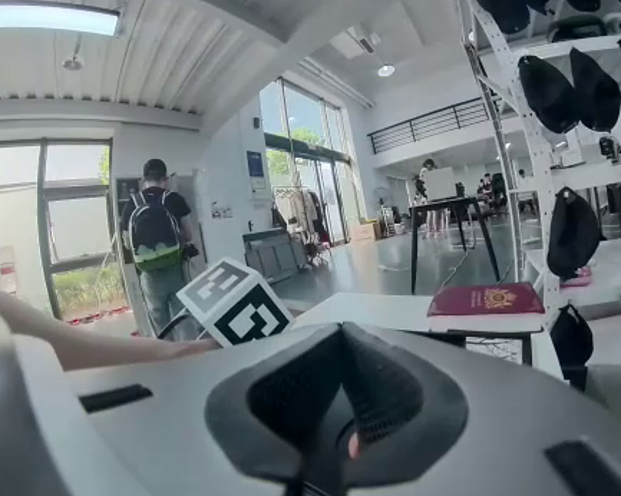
The distance between the lens and pixel (342, 278) is 2.60 meters.
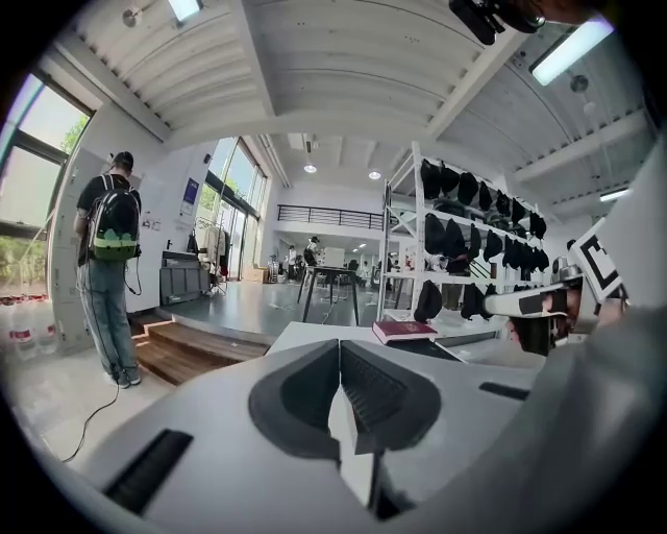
The distance between the lens and pixel (404, 190) is 1.37 meters.
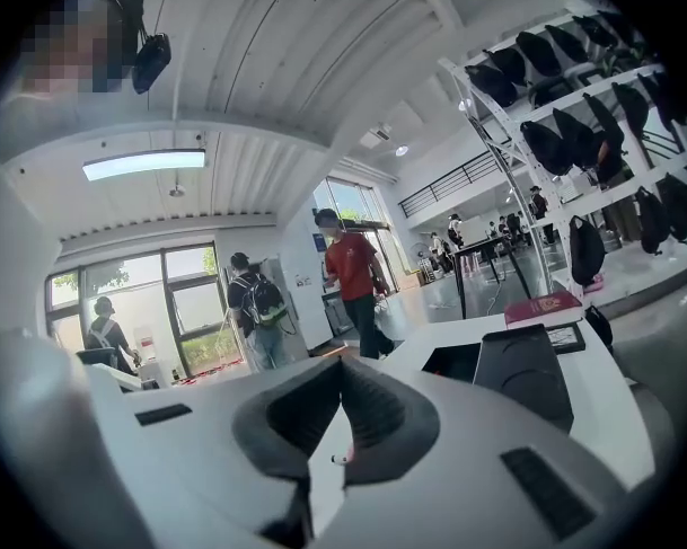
The distance between the lens and pixel (455, 204) is 4.46 meters.
